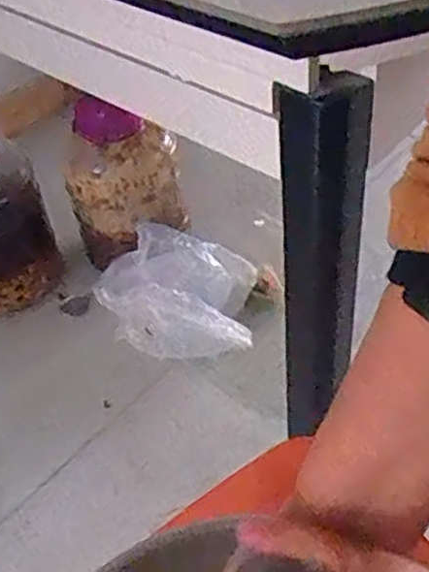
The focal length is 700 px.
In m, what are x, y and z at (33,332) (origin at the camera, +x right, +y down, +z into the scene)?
(-0.330, 0.083, 1.308)

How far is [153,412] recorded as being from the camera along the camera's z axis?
1.14 meters

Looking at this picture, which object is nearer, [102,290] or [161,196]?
[102,290]

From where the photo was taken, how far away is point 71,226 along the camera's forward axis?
4.324 feet

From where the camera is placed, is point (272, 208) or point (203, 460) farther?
point (272, 208)

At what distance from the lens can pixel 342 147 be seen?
62.2 cm

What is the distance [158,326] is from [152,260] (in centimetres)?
10.7

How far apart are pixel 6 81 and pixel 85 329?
1.973ft

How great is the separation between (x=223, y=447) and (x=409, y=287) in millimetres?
787

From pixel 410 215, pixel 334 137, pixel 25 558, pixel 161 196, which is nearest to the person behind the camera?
pixel 410 215

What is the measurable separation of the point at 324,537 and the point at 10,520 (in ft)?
2.69

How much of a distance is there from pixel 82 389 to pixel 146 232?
28.2cm

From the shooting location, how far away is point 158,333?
1.06 meters

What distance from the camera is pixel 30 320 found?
1.31 metres

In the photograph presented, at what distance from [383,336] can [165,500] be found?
0.79 m

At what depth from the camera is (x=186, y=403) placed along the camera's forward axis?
1128mm

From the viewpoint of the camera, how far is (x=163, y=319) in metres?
1.07

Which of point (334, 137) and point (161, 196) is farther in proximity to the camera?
point (161, 196)

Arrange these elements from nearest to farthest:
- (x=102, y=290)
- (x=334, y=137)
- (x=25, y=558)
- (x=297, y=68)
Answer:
1. (x=297, y=68)
2. (x=334, y=137)
3. (x=25, y=558)
4. (x=102, y=290)

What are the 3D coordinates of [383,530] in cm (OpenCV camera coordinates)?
(8.0, 11.5, 34.0)

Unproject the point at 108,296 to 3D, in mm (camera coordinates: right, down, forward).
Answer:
(-162, 15, 1088)

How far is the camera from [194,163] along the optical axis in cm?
125.7

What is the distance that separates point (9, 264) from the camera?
4.133 feet
